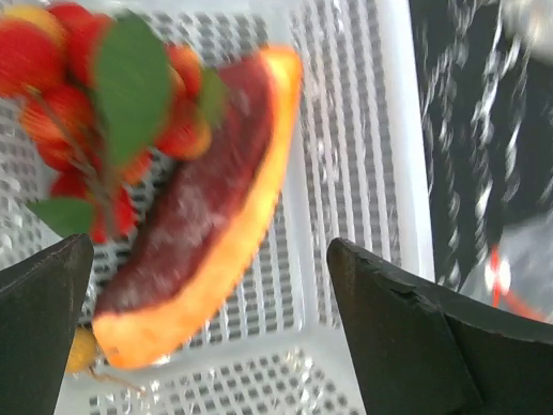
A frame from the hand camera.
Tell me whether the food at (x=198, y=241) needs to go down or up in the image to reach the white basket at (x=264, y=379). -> down
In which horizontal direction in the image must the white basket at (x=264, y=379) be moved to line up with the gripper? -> left
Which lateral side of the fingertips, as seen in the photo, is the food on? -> left
